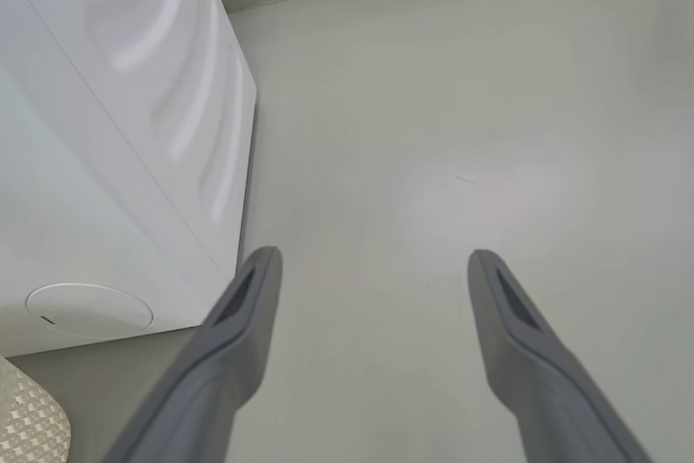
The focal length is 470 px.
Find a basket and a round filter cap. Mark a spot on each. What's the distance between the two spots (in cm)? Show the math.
Basket: at (22, 443), depth ≈ 30.2 cm
Round filter cap: at (89, 311), depth ≈ 35.2 cm
Offset in the image plane ≈ 7.8 cm
Depth offset = 35.2 - 30.2 = 5.0 cm
Total distance = √(offset in the image plane² + depth offset²) = √(7.8² + 5.0²) = 9.3 cm
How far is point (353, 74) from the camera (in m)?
0.575
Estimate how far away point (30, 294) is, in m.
0.326
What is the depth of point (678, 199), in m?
0.394
